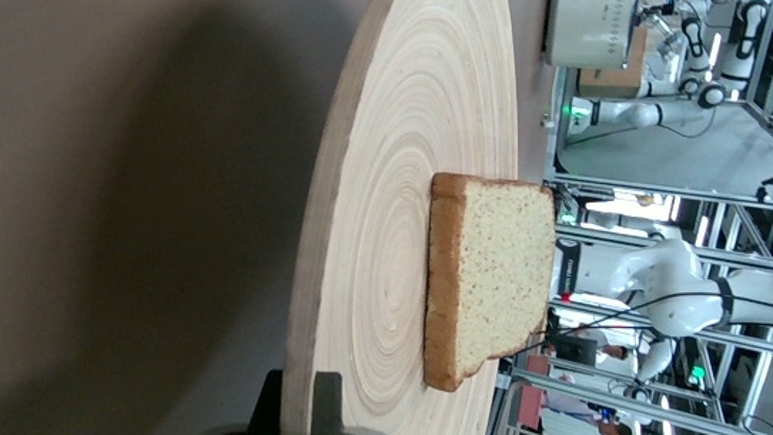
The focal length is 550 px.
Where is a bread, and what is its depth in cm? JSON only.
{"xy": [492, 227], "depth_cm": 30.7}
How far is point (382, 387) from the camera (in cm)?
24.4
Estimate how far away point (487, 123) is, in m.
0.324
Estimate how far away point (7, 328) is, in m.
0.146
